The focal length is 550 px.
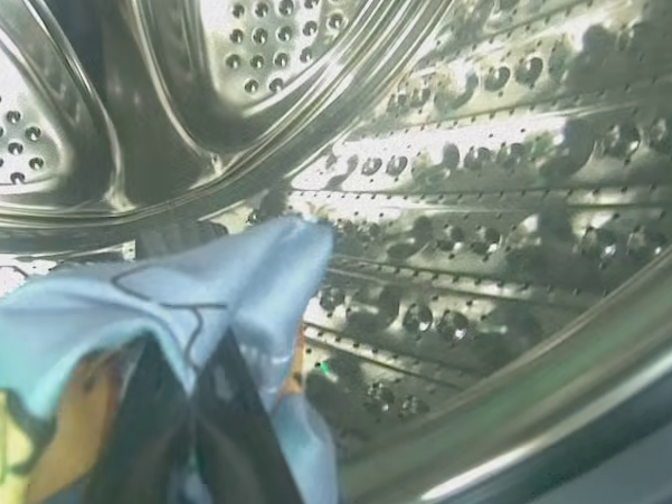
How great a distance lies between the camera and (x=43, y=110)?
309mm

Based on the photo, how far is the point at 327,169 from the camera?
0.353 metres

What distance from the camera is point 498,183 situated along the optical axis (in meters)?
0.282

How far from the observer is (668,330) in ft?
0.380

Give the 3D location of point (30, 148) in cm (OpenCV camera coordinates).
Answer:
(-19.1, -6.7, 31.8)

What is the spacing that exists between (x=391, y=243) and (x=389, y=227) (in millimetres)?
12

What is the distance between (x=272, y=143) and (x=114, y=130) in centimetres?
10.3

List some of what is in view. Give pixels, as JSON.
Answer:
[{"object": "blue printed garment", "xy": [161, 298]}]

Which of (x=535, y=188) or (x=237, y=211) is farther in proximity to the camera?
(x=237, y=211)

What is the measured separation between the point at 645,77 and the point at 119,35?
0.255 m

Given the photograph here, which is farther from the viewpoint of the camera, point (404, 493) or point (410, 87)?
point (410, 87)

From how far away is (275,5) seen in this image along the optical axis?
13.23 inches

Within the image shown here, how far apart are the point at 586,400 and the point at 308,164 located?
0.267 m

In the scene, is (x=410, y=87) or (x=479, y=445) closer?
(x=479, y=445)

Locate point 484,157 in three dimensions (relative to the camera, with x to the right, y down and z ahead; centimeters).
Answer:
(7.0, -4.6, 29.3)

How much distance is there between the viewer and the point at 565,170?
0.265 meters

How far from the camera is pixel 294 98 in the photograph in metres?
0.362

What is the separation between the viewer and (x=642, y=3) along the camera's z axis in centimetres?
25.9
